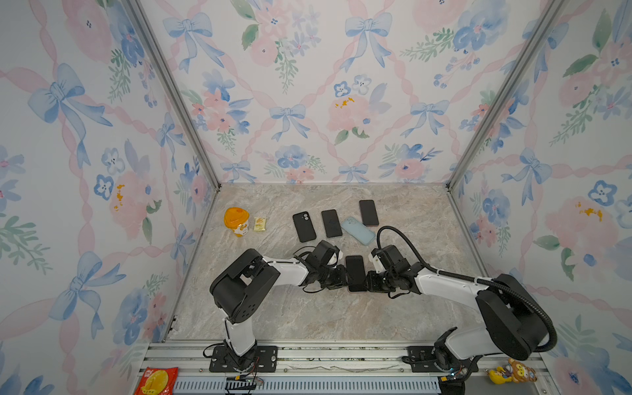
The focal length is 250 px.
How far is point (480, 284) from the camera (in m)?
0.505
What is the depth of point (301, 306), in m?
0.864
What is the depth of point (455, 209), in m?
1.166
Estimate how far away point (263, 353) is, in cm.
76.7
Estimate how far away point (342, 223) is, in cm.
107.7
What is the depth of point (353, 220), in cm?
109.4
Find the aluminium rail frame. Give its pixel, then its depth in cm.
(381, 367), 74.6 cm
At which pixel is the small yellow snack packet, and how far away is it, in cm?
(260, 223), 106.9 cm
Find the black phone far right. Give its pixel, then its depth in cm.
(369, 218), 109.7 cm
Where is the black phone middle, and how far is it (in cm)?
(332, 226), 109.1 cm
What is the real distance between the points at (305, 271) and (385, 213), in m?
0.589
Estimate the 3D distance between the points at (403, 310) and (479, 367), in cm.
25.6
